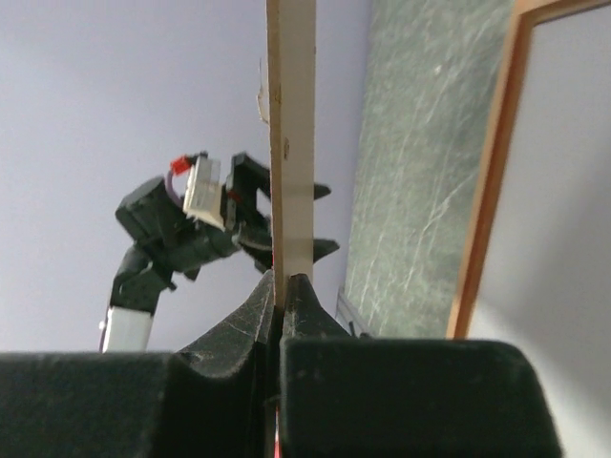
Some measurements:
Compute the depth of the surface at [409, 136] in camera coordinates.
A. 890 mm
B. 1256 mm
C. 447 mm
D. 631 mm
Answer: D. 631 mm
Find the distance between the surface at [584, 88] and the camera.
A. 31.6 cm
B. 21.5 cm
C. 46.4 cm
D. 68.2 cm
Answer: A. 31.6 cm
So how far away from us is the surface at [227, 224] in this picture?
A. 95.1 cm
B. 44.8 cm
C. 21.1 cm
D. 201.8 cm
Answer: B. 44.8 cm
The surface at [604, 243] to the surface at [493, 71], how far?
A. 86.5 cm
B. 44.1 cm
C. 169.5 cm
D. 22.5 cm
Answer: D. 22.5 cm
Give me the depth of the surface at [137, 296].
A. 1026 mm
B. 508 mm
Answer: B. 508 mm
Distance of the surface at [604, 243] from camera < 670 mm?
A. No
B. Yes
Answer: B. Yes
